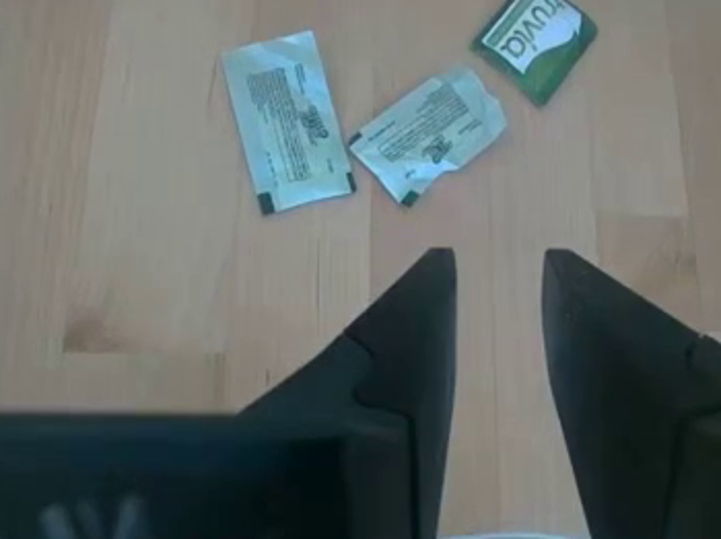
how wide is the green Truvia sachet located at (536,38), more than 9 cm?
no
